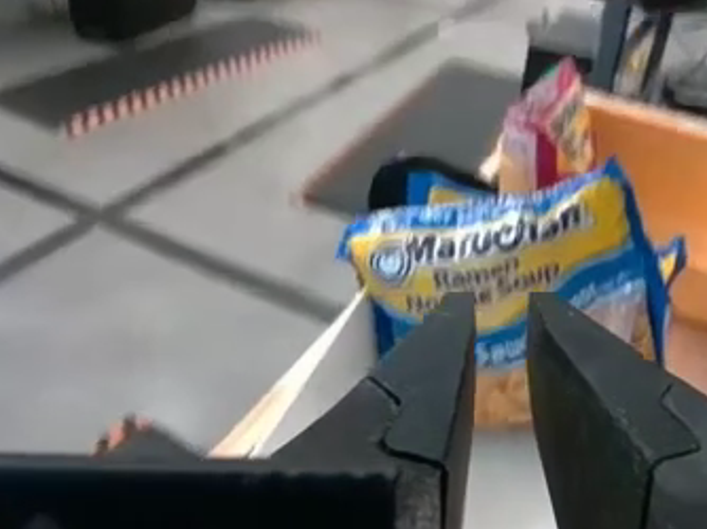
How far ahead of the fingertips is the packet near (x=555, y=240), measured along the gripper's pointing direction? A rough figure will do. approx. 17 cm
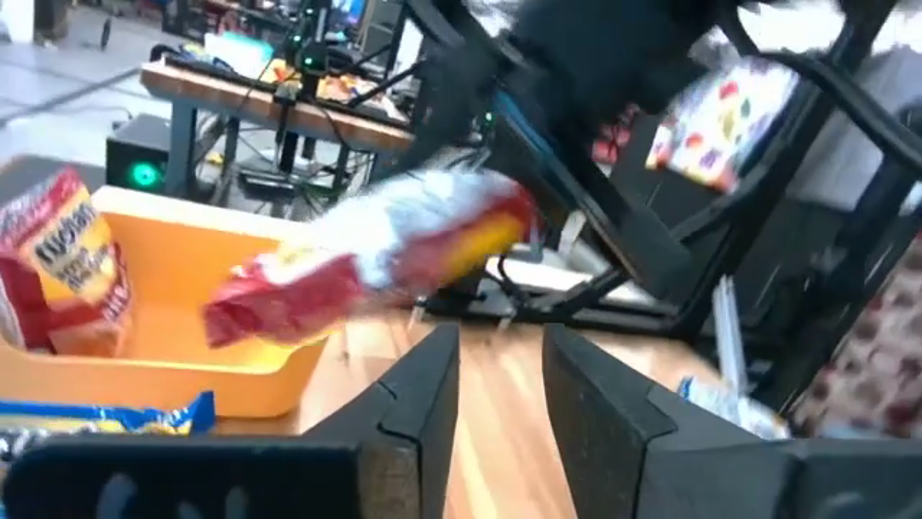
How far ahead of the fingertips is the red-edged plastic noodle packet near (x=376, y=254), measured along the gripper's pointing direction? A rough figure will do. approx. 4 cm
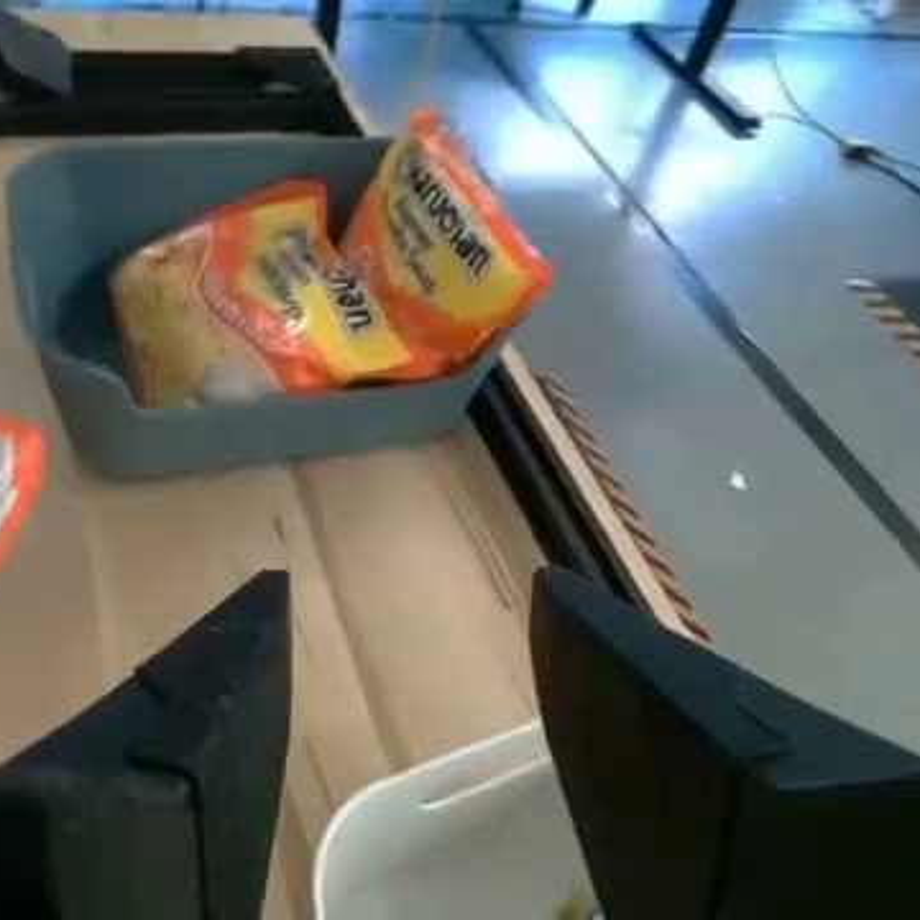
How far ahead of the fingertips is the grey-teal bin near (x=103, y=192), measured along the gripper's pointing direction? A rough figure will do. approx. 30 cm
